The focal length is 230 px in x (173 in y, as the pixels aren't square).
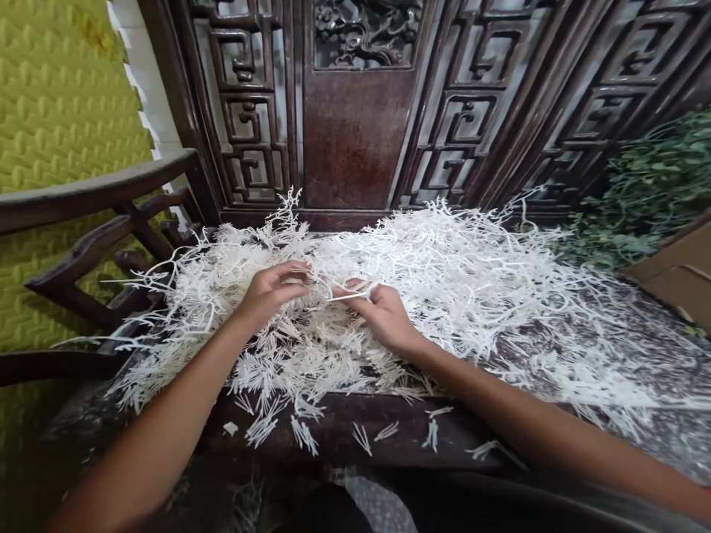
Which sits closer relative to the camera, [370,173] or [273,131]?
[273,131]

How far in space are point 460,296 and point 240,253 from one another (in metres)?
0.351

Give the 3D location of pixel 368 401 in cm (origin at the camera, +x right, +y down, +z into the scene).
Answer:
(1.3, 19.7, 26.1)

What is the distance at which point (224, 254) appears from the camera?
1.113 ft

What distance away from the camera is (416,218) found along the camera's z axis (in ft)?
1.554

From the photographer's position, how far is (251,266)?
358 millimetres

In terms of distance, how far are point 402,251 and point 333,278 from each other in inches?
8.23

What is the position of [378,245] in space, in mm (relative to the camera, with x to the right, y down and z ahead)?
(40, -54, 463)

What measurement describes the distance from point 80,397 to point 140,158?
1.737 ft

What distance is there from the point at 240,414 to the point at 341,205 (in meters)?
0.493

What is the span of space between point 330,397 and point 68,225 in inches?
18.20

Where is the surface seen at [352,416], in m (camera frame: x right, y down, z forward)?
(-0.004, 0.210, 0.246)

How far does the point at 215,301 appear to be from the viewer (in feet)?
0.964

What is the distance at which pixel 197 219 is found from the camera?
425 mm

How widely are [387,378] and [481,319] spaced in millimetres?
172

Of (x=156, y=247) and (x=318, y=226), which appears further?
(x=318, y=226)

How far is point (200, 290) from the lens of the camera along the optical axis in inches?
10.96

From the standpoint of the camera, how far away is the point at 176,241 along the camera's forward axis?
1.135 feet

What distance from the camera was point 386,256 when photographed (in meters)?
0.441

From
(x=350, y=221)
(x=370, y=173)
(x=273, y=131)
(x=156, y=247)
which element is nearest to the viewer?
(x=156, y=247)

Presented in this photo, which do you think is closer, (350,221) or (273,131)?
(273,131)

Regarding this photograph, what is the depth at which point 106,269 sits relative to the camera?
0.337 m

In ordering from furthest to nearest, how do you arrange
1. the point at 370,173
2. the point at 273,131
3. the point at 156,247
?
1. the point at 370,173
2. the point at 273,131
3. the point at 156,247
